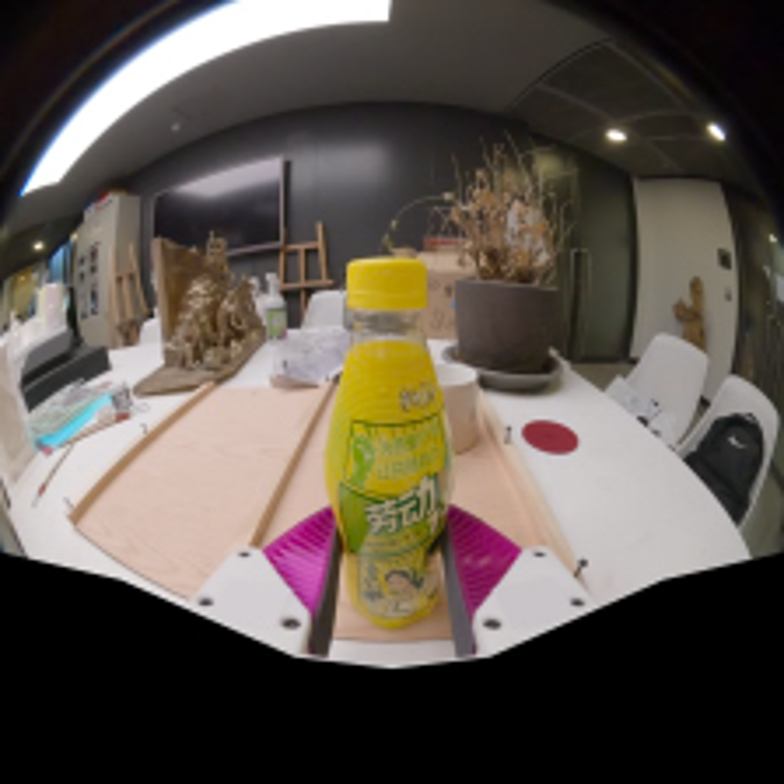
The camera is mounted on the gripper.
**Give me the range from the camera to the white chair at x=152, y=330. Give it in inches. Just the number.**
60.4

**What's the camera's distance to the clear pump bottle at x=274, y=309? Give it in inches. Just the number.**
34.9

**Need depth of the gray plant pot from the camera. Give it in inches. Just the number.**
21.0

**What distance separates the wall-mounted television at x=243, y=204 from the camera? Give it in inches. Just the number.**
81.9

